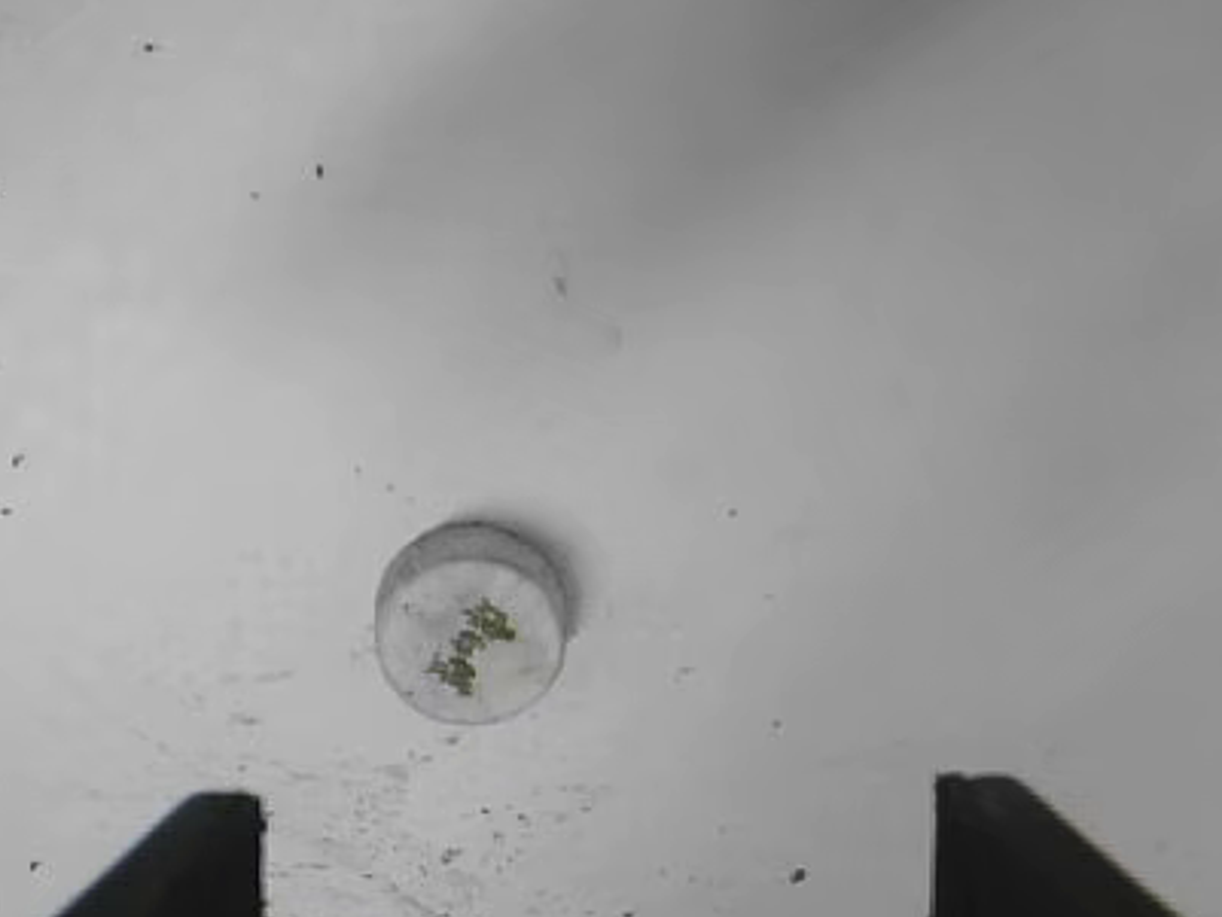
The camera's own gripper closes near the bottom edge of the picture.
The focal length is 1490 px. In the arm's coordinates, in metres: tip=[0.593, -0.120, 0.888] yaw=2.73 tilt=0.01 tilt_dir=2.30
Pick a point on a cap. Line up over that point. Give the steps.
Cap: at (470, 623)
Going straight down, the gripper lands at: (584, 445)
Gap right in the image ≈ -0.017 m
Gap up in the image ≈ -0.024 m
Image right, in the arm's axes = (cos(yaw), sin(yaw)) = (cos(2.73), sin(2.73)) = (-0.916, 0.400)
Image up, in the arm's axes = (-sin(yaw), cos(yaw)) = (-0.400, -0.916)
Move = gap right · image right + gap up · image up = -0.017 · (-0.916, 0.400) + (-0.024) · (-0.400, -0.916) = (0.025, 0.015) m
Target = tip + move = (0.593, -0.120) + (0.025, 0.015) = (0.618, -0.105) m
Distance to move = √(0.025² + 0.015²) = 0.029 m
Lined up already (within 0.02 m)? 0.029 ≥ 0.02, so no
